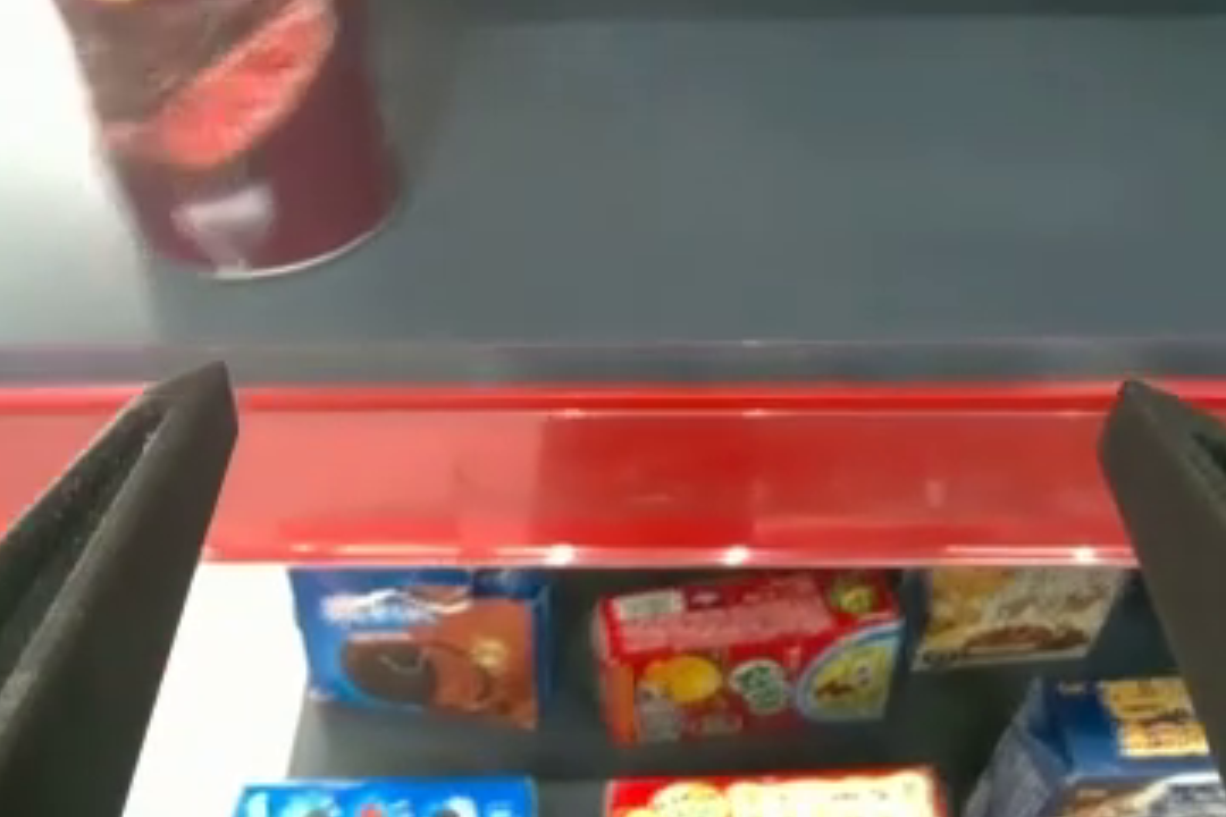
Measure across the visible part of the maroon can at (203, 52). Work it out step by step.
True span ≈ 5.7 cm
Edges: (83, 71), (362, 29)
Apparent span = √((362 - 83)² + (71 - 29)²) = 282 px
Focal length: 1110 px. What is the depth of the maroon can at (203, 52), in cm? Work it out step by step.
Depth = focal length · true span / apparent span = 1110 · 5.7 / 282 = 22.4 cm
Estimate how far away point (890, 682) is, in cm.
60.8
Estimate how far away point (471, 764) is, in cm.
60.8
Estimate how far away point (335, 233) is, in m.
0.26
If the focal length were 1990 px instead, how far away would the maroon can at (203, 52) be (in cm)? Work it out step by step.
Depth = focal length · true span / apparent span = 1990 · 5.7 / 282 = 40.2 cm
